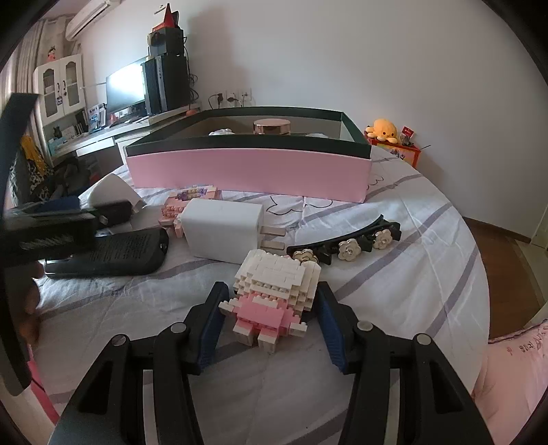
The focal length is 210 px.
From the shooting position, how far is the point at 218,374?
8.0 cm

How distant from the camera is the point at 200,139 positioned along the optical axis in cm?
18.2

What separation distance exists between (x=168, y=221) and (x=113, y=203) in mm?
50

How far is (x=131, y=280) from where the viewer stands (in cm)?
12.1

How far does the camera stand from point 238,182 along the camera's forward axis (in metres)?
0.203

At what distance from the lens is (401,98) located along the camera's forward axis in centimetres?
90.1

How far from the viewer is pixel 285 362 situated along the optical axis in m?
0.085

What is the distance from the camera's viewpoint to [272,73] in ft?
3.270

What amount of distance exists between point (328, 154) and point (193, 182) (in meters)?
0.141

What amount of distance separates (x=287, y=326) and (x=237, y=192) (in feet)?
0.495

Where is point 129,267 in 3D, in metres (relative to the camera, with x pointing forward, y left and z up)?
(0.123, 0.098, -0.023)

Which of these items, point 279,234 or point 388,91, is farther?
point 388,91

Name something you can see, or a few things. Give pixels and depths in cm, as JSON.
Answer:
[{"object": "bedspread", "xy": [394, 274], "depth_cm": 11.9}, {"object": "hair clip", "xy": [346, 246], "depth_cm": 12.8}, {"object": "white charger", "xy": [223, 226], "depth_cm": 11.7}]

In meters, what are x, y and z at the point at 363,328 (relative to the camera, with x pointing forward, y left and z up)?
(0.070, -0.036, -0.036)

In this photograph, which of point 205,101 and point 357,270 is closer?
point 357,270

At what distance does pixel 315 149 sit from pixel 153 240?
14.9 cm

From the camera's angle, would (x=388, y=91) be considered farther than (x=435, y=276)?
Yes

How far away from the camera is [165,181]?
0.719ft
